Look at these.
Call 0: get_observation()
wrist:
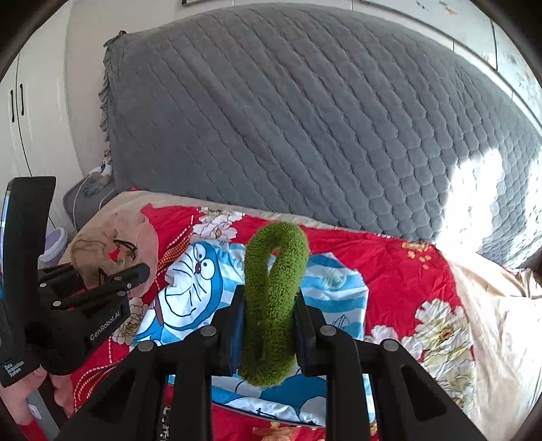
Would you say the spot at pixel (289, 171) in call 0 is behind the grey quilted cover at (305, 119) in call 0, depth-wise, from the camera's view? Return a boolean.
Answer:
true
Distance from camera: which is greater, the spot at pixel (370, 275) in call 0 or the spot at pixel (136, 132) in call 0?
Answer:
the spot at pixel (136, 132) in call 0
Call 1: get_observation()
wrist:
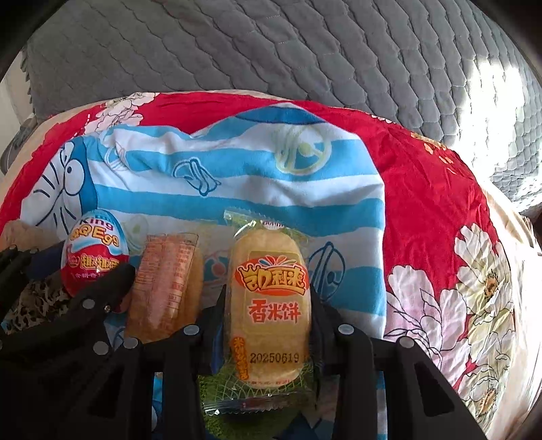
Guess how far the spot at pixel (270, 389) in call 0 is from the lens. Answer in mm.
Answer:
approx. 220 mm
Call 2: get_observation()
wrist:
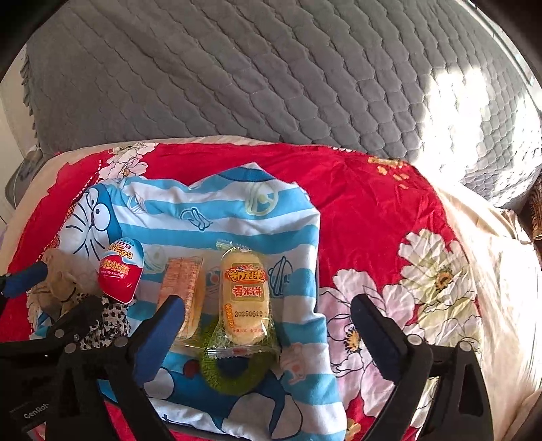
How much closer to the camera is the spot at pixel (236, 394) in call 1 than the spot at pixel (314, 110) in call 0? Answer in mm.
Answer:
322 mm
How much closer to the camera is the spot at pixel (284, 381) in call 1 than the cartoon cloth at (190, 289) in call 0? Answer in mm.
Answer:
249 mm
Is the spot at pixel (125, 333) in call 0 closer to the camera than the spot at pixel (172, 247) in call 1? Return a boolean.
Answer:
false
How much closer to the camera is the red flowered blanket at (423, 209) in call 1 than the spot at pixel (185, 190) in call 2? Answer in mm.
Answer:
60 mm
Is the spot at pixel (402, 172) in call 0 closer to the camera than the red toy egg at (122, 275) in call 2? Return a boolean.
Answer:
false
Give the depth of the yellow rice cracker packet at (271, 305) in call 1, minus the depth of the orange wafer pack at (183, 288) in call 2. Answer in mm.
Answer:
-79 mm
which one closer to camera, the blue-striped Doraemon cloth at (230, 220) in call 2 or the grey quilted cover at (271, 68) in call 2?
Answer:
the blue-striped Doraemon cloth
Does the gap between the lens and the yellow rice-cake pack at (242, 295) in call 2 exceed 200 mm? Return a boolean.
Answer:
false
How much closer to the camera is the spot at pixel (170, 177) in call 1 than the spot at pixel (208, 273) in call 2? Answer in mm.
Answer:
63 mm
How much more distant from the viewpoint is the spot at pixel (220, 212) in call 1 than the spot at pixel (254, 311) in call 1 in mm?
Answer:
approx. 62 mm
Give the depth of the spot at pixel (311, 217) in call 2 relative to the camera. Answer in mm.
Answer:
approx. 191 mm
